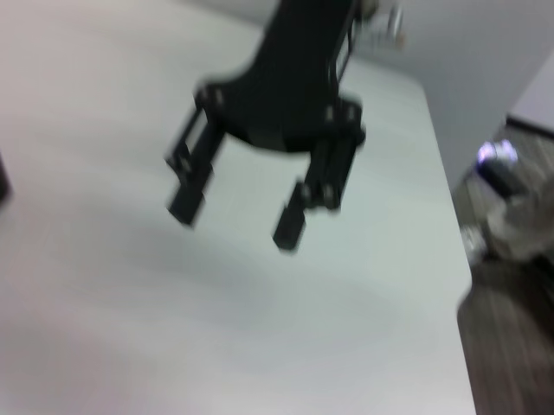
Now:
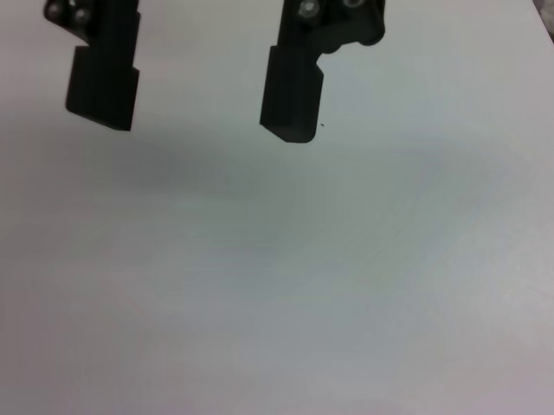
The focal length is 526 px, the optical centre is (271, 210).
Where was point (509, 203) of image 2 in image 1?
[406, 342]
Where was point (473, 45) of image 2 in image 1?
[405, 234]
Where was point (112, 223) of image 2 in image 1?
[138, 290]
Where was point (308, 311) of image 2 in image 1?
[257, 378]
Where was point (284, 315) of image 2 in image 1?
[240, 377]
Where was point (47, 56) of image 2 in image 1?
[116, 172]
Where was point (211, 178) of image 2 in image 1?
[210, 277]
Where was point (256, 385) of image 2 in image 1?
out of view
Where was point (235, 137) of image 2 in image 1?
[231, 254]
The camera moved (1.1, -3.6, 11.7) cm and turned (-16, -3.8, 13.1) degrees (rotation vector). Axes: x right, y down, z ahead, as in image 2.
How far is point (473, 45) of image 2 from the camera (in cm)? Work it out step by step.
Match in image 1: (405, 234)
Lens distortion: small
Without the rotation = (405, 234) rotated by (16, 3.8, -13.1) degrees = (433, 48)
Parallax in x = 433 - 473 = -40 px
Pixels from centre = 433 - 271 = 162 px
Depth = (focal length * move right - pixels from centre * move ahead) / parallax = (526 * 1.1 - 162 * 11.7) / (-40) = (578.6 - 1895.4) / (-40) = -1316.8 / (-40) = 32.9 cm
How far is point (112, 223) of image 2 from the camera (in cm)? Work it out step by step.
Match in image 1: (138, 290)
Lens distortion: small
Without the rotation = (138, 290) rotated by (16, 3.8, -13.1) degrees = (180, 167)
Parallax in x = 180 - 112 = 68 px
Pixels from centre = 180 - 271 = -91 px
Depth = (focal length * move right - pixels from centre * move ahead) / parallax = (526 * 1.1 - (-91) * 11.7) / 68 = (578.6 - (-1064.7)) / 68 = 1643.3 / 68 = 24.2 cm
